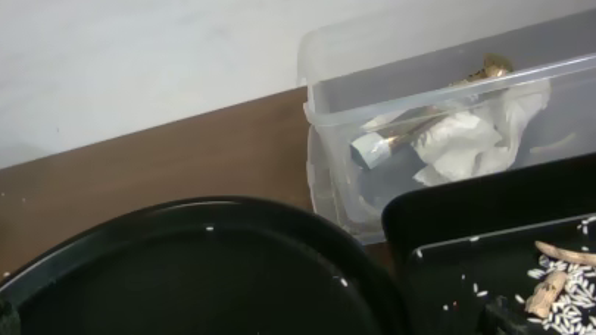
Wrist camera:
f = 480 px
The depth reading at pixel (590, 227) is 31.7 centimeters.
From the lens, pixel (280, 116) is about 56.7 centimeters away.
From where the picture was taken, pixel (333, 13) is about 57.7 centimeters away.
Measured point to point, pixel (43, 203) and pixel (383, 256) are 41.1 centimeters apart.
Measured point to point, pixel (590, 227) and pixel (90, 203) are 45.2 centimeters apart.
